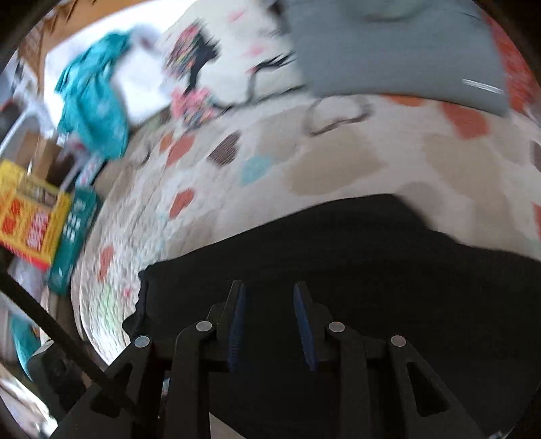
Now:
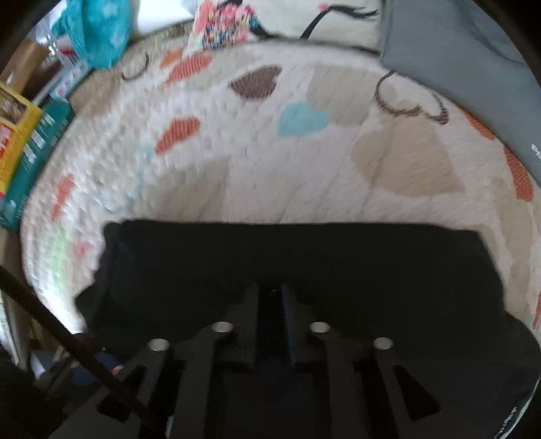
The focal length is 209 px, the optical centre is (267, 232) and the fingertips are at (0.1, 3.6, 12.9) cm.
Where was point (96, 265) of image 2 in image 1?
[137, 299]
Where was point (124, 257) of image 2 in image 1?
[152, 286]
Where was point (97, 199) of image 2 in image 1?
[135, 257]
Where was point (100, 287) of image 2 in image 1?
[138, 312]
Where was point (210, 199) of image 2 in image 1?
[206, 240]
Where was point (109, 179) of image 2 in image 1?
[141, 242]
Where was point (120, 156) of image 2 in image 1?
[146, 225]
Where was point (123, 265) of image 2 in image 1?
[152, 292]
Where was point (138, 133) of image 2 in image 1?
[156, 207]
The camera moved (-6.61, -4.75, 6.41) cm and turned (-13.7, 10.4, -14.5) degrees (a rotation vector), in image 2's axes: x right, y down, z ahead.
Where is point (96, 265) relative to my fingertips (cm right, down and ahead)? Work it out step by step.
Match in image 1: (137, 299)
Lens distortion: significant, but it mostly cancels in the depth
Without the rotation = (137, 299) rotated by (13.7, -10.4, 14.5) degrees = (74, 210)
Disparity in y = 210 - 265 = -55 px
Pixels from centre = 210 - 232 = -22 px
Depth = (focal length × move down - pixels from centre × move ahead) / disparity = (209 × (-4.75) - (-22) × 6.41) / (-55) = (-992.75 - (-141.02)) / (-55) = -851.73 / (-55) = 15.5 cm
Right of the camera ≈ -17.1 cm
Down from the camera ≈ 3.3 cm
Offset = (right, down, depth) - fingertips = (-17.1, 3.3, 15.5) - (0.1, 3.6, 12.9) = (-17.2, -0.3, 2.6) cm
Between the fingers? no
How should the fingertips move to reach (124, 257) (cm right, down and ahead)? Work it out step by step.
Match in image 1: (152, 286)
Lens distortion: significant, but it mostly cancels in the depth
Without the rotation = (152, 286) rotated by (13.7, -10.4, 14.5) degrees = (94, 200)
Disparity in y = 200 - 257 = -57 px
Pixels from centre = 200 - 232 = -32 px
Depth = (focal length × move down - pixels from centre × move ahead) / disparity = (209 × (-4.75) - (-32) × 6.41) / (-57) = (-992.75 - (-205.12)) / (-57) = -787.63 / (-57) = 13.8 cm
Right of the camera ≈ -11.5 cm
Down from the camera ≈ 2.0 cm
Offset = (right, down, depth) - fingertips = (-11.5, 2.0, 13.8) - (0.1, 3.6, 12.9) = (-11.6, -1.6, 0.9) cm
Between the fingers? no
